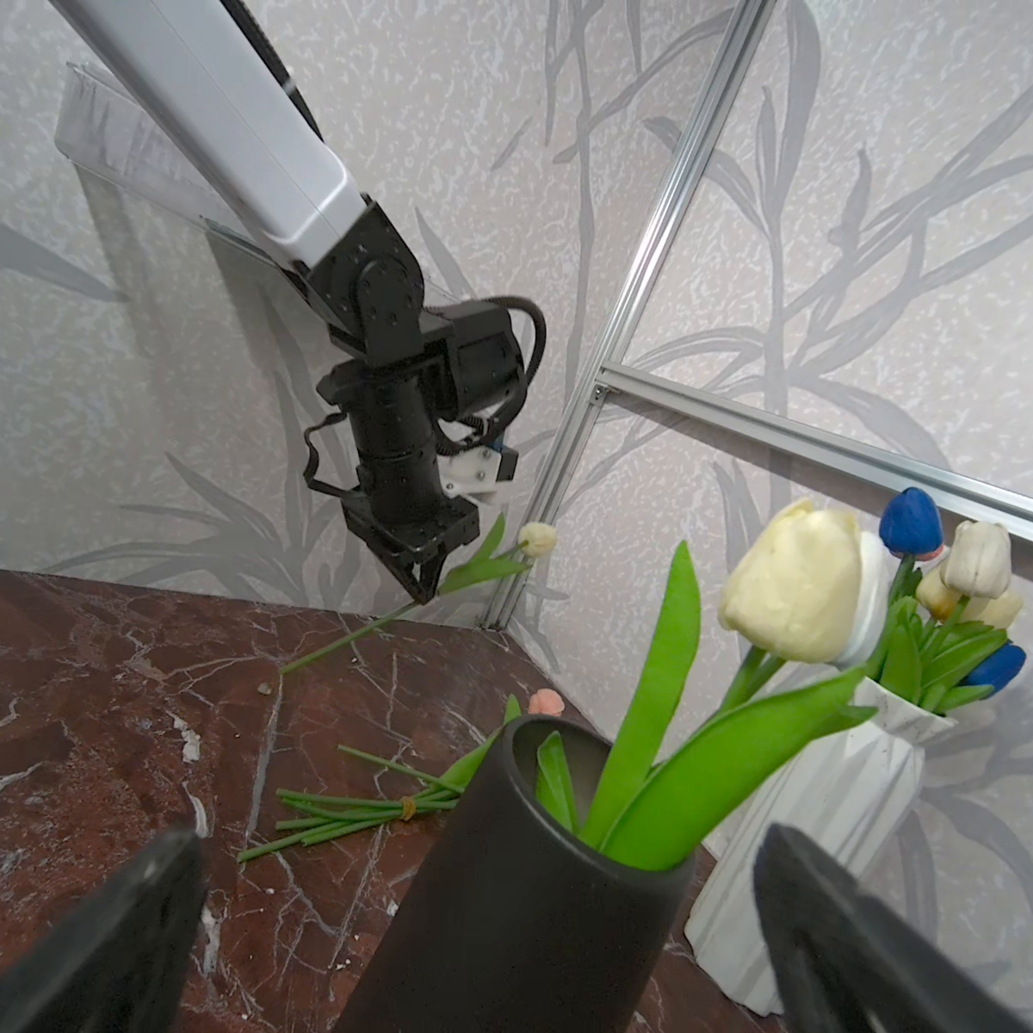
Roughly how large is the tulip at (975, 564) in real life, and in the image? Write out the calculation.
Actual span ≈ 4.3 cm
Edge pixels: (975, 522), (975, 597)
Span in the image = 597 - 522 = 75 px
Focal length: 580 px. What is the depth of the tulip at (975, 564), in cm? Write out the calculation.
Depth = focal length × actual span / span in the image = 580 × 4.3 / 75 = 33.3 cm
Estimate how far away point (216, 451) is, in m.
0.661
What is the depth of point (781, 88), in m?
0.724
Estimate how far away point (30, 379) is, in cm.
55.7
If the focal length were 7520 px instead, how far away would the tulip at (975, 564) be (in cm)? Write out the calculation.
Depth = focal length × actual span / span in the image = 7520 × 4.3 / 75 = 431.1 cm
